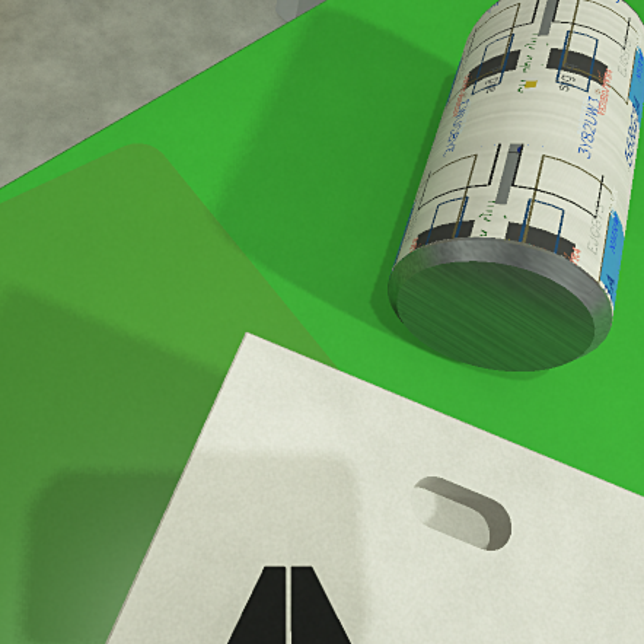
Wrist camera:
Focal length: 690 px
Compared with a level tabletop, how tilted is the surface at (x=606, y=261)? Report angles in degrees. 36
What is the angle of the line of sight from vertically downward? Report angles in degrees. 29
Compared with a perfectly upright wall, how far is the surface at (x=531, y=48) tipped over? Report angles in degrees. 60
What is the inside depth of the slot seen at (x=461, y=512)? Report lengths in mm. 11
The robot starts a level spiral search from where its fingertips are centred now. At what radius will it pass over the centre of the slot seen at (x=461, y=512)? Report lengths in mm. 49
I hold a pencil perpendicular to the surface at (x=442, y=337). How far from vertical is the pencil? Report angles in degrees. 90
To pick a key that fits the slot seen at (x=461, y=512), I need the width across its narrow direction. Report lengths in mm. 12
